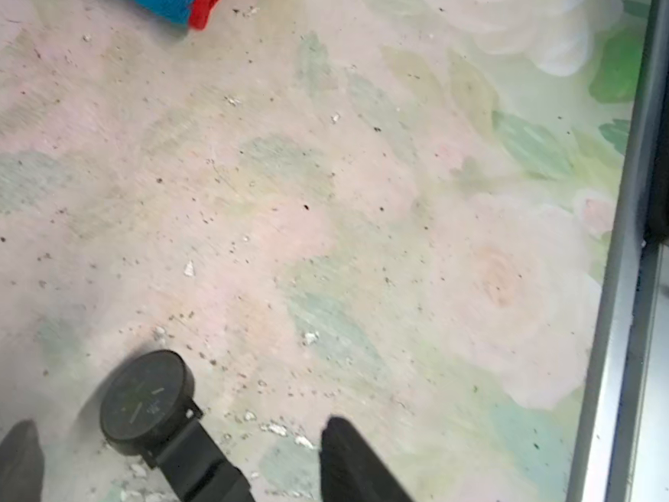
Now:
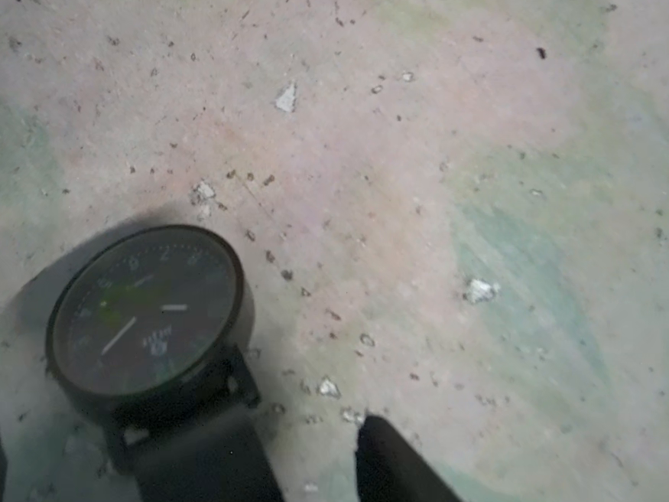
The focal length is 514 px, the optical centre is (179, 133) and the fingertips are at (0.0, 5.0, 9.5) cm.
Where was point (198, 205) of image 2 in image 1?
[158, 339]
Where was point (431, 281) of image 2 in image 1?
[285, 341]
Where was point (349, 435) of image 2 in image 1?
[269, 439]
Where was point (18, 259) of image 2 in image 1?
[71, 400]
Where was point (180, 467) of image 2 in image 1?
[175, 453]
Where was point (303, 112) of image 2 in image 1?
[199, 273]
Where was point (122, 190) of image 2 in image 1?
[118, 344]
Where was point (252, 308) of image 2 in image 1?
[193, 379]
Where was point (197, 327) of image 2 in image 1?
[169, 394]
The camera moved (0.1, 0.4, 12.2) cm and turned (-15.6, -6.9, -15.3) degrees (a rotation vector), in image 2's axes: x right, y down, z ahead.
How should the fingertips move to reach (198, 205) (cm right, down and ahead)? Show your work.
Same point in image 1: (158, 339)
Lens distortion: small, but non-square pixels can throw off triangulation
Estimated depth ≈ 12.2 cm
Right of the camera = (x − centre x) × depth ÷ focal length = (198 − 179) × 12.2 ÷ 514 = 0.5 cm
Down from the camera = (y − centre y) × depth ÷ focal length = (205 − 133) × 12.2 ÷ 514 = 1.7 cm
Offset = (right, down, depth) − fingertips = (0.5, 1.7, 12.2) − (0.0, 5.0, 9.5) = (0.5, -3.3, 2.7) cm
Is that point where the fingertips would close? no
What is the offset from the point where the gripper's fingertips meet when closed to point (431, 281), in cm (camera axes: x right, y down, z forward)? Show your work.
Same point in image 1: (285, 341)
Lens distortion: small
With the camera's turn undone = (285, 341) rotated by (15.6, 6.9, 15.3) degrees = (302, 222)
Shift in x = 302 − 431 = -129 px
Pixels from centre = 302 − 179 = 123 px
Depth = (focal length × move right − pixels from centre × move ahead) ÷ shift = (514 × 0.1 − 123 × 12.2) ÷ (-129) = (51.4 − 1500.6) ÷ (-129) = -1449.2 ÷ (-129) = 11.2 cm
Right of the camera ≈ 5.5 cm
Down from the camera ≈ 3.0 cm
Offset = (right, down, depth) − fingertips = (5.5, 3.0, 11.2) − (0.0, 5.0, 9.5) = (5.5, -2.0, 1.7) cm
Is that point where the fingertips would close? no
